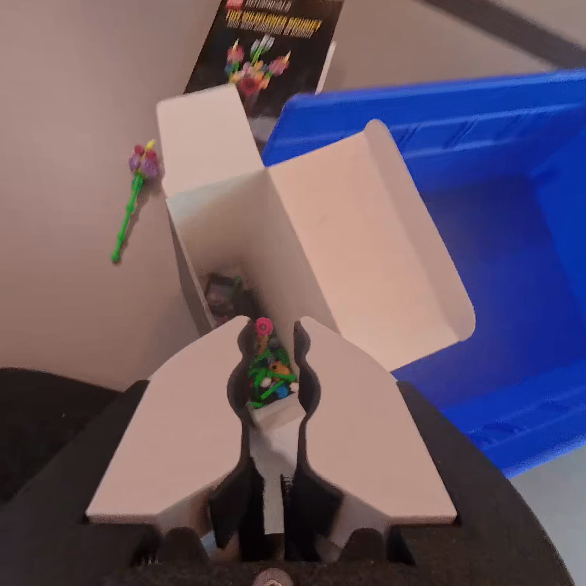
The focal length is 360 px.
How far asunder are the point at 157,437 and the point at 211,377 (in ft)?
0.074

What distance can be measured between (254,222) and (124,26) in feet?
0.772

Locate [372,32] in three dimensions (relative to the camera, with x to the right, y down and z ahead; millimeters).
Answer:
(72, -235, 373)

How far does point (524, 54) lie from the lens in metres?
0.419

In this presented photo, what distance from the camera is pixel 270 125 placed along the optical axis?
0.311 meters

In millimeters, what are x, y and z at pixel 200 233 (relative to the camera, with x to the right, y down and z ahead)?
(-45, -27, 178)

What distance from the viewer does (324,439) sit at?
0.246ft

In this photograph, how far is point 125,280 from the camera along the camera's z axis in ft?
0.823

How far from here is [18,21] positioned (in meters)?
0.287

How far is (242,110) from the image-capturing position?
0.519 feet

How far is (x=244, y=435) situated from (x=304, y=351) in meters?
0.042

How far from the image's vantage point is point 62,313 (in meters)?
0.234

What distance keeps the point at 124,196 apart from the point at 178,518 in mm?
258

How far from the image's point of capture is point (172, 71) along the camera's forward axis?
0.308 metres

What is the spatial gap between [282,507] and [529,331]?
0.858 ft

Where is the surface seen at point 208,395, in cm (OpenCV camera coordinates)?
(-2.1, 2.6, 8.6)

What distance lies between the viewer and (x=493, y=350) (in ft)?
1.008

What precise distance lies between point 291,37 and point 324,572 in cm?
35.3
